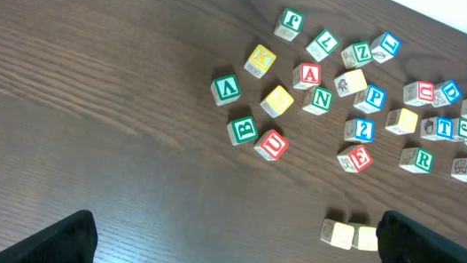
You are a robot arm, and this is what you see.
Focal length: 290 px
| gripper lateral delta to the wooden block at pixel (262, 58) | 39 millimetres to the right. |
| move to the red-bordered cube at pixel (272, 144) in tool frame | 50 millimetres to the right / 117 millimetres down / 260 millimetres forward. |
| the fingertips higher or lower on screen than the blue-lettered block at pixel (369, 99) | Lower. |
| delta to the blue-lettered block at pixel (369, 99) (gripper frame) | 197 millimetres to the right / 78 millimetres down / 325 millimetres forward. |
